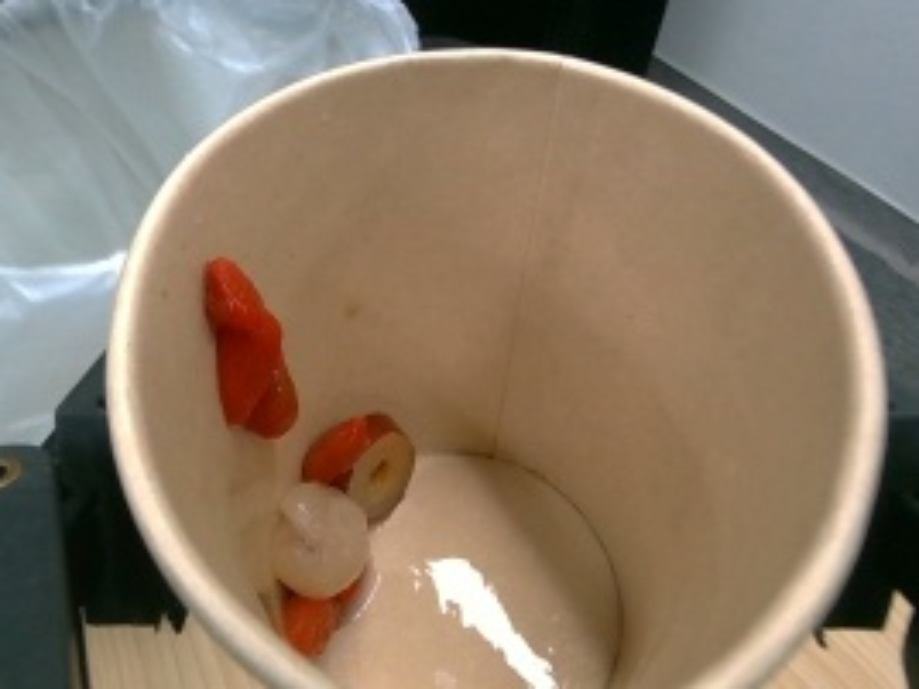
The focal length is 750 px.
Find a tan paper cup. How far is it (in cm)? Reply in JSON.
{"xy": [550, 269], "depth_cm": 12.4}
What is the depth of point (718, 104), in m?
1.689
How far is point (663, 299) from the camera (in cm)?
10.3
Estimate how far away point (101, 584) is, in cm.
7.6
